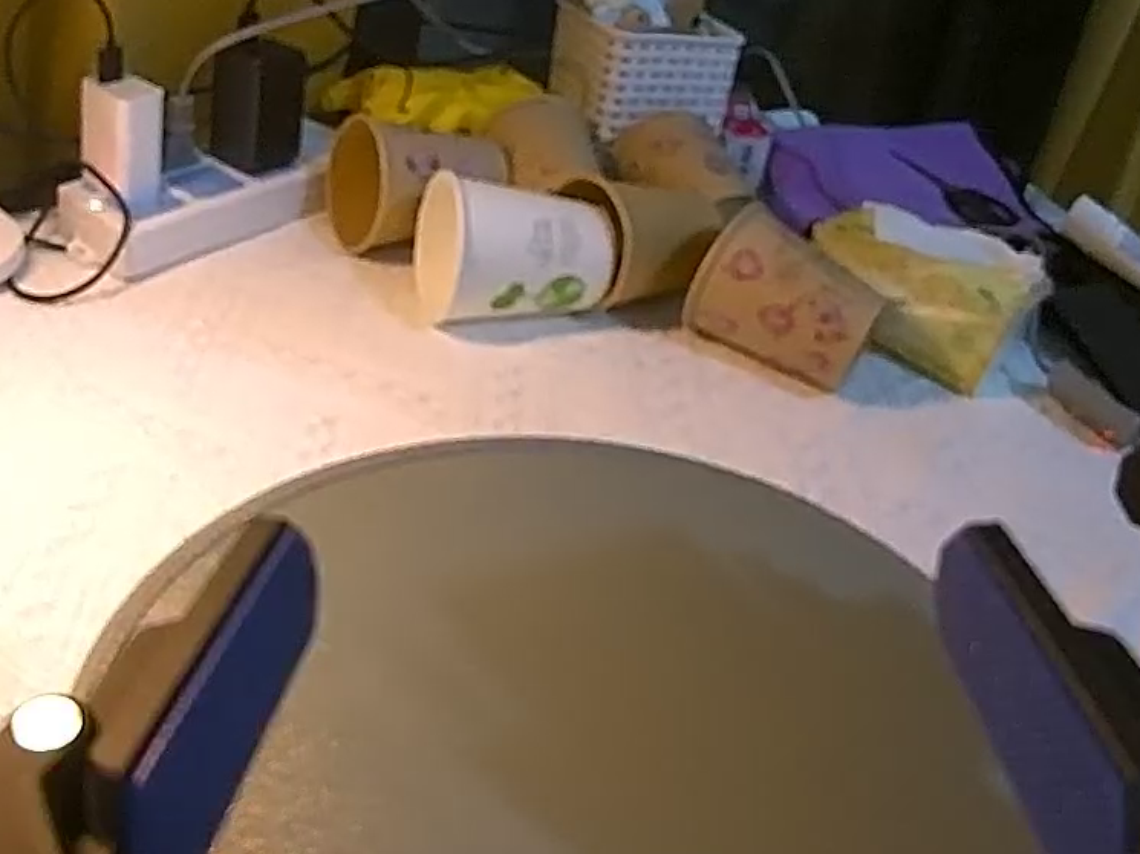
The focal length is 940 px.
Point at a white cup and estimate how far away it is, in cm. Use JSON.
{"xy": [491, 251], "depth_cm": 41.6}
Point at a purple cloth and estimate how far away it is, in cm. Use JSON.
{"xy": [833, 169], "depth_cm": 63.3}
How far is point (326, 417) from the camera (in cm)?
36.4
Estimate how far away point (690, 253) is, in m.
0.48
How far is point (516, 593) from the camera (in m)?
0.30
